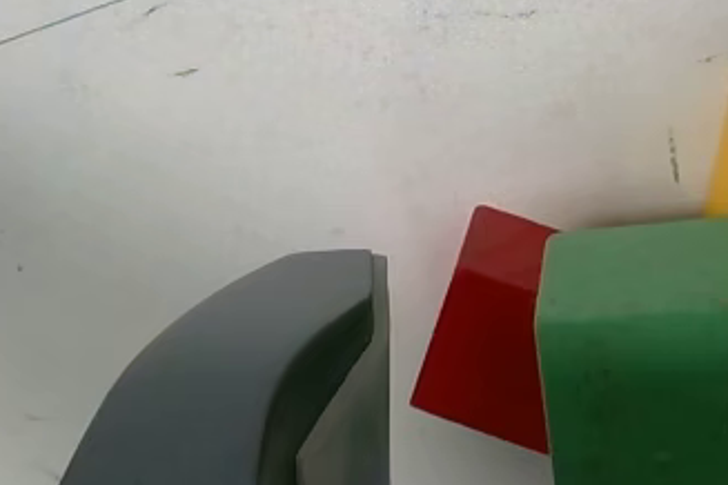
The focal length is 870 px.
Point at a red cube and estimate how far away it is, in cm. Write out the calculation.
Pixel: (479, 381)
Edges: (477, 431), (544, 228)
Span in pixels = sqrt((544 - 477)**2 + (431 - 228)**2) = 214 px
True span ~ 5.3 cm
Distance from the camera = focal length * true span / span in pixels = 870 * 5.3 / 214 = 21.5 cm
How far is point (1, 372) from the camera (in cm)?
29.1
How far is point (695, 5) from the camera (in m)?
0.189
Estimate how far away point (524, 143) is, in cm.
21.3
